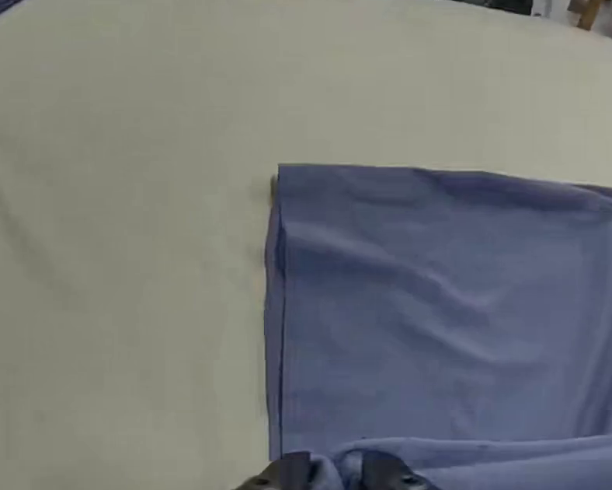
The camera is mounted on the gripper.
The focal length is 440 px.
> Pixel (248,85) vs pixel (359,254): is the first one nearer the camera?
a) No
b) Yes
a)
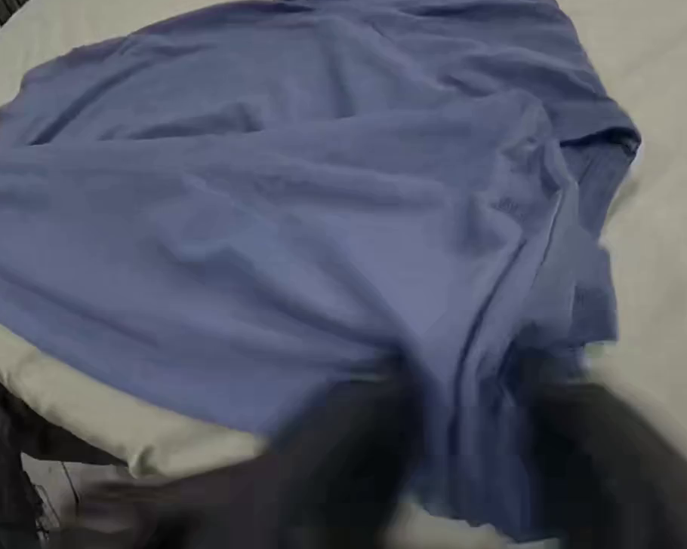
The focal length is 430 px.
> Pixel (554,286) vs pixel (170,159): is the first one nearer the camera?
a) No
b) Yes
b)
